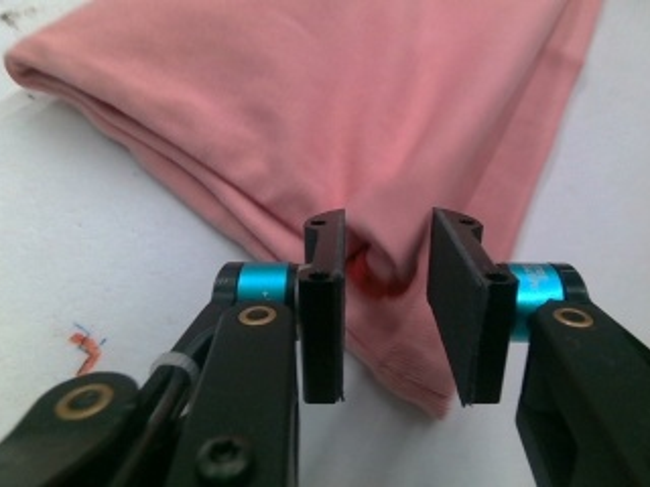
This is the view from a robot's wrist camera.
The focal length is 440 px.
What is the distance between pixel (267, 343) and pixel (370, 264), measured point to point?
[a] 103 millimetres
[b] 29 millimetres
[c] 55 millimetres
c
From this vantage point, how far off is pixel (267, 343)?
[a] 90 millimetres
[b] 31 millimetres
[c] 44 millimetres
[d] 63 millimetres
d
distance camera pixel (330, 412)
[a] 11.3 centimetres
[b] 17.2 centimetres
a
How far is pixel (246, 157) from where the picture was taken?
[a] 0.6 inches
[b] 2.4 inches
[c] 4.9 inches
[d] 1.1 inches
c
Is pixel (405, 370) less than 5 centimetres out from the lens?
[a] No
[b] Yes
a
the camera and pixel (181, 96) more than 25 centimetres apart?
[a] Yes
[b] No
b
